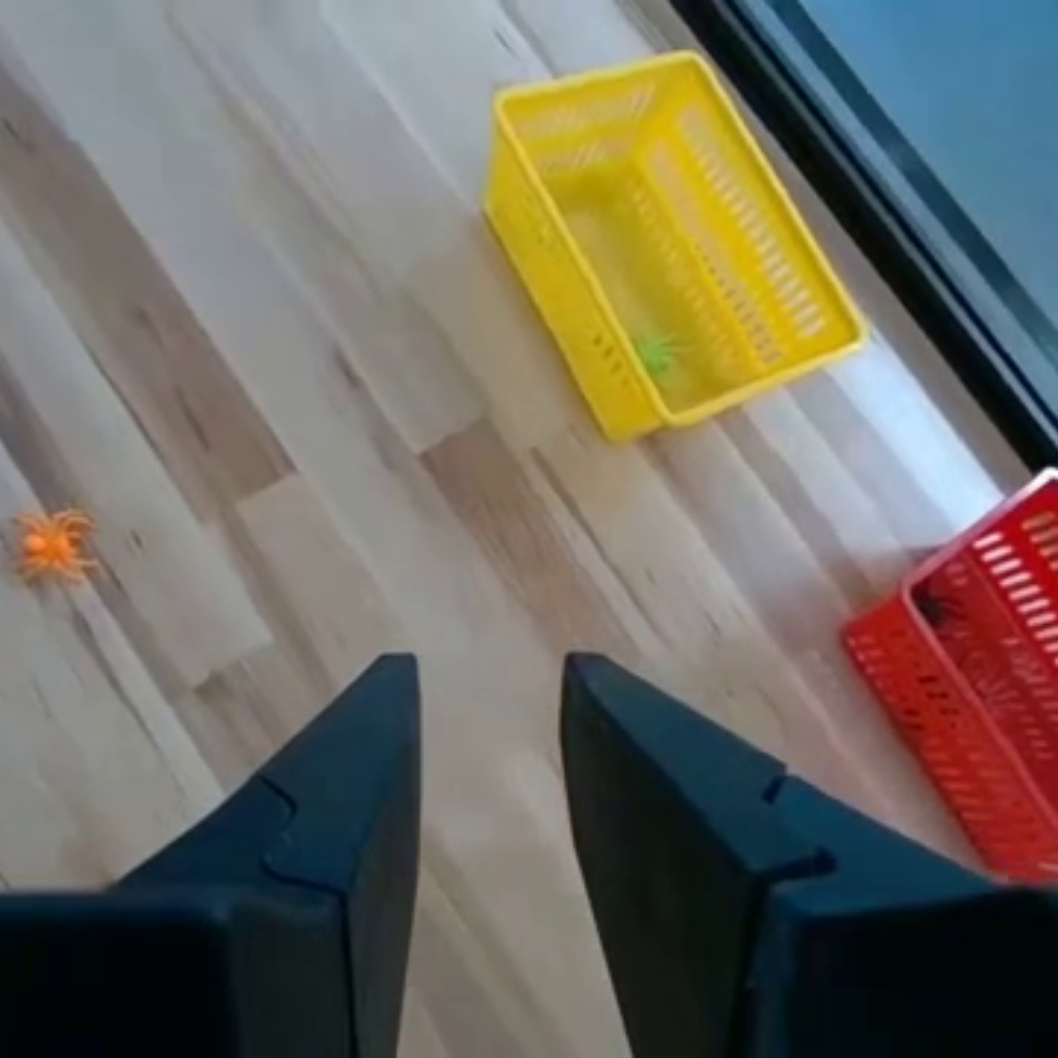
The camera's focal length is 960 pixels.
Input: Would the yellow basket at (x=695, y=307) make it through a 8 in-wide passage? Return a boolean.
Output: true
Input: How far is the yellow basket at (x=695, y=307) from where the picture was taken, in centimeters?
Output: 44.5 cm
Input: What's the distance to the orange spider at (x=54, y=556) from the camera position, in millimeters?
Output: 334 mm
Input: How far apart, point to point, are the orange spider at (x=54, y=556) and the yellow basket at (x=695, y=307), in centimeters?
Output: 30.2 cm
